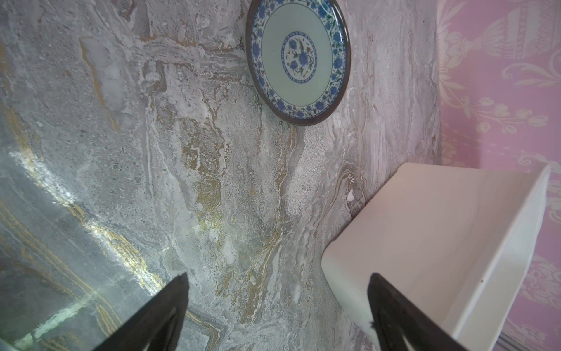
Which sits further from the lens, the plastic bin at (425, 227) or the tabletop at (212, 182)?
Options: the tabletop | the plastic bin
the plastic bin

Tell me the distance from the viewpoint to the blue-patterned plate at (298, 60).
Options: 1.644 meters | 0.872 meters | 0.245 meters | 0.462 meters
0.245 meters

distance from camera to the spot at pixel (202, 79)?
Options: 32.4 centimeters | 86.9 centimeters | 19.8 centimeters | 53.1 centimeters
19.8 centimeters

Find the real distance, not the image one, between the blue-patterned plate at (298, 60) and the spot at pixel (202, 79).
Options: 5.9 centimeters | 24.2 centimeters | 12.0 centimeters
12.0 centimeters

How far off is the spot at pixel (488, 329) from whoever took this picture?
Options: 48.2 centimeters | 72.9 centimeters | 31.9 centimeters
31.9 centimeters

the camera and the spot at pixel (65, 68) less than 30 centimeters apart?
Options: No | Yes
Yes

